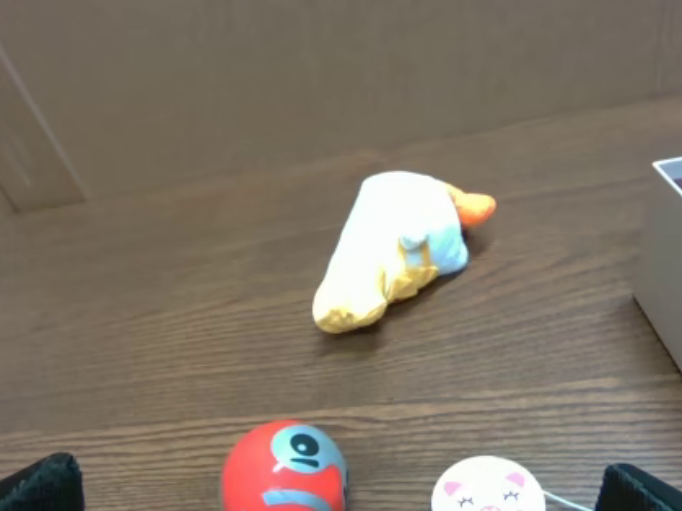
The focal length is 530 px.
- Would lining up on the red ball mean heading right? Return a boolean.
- False
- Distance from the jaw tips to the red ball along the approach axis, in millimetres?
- 95 mm.
